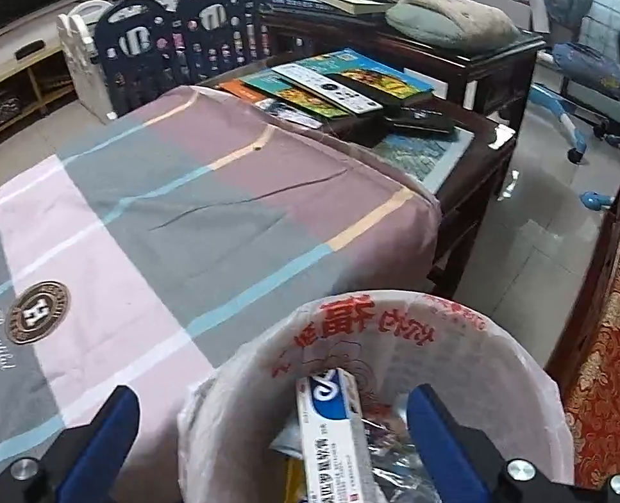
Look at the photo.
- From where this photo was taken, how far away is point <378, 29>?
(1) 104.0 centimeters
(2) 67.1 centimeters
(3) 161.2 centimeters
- (2)
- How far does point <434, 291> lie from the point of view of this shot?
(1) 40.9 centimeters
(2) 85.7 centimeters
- (2)
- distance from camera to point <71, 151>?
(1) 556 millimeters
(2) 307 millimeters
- (1)
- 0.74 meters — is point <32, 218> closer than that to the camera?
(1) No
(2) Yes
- (2)
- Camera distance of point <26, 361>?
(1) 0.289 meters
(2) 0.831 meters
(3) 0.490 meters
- (1)
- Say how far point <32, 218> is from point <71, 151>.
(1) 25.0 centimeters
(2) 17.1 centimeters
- (2)
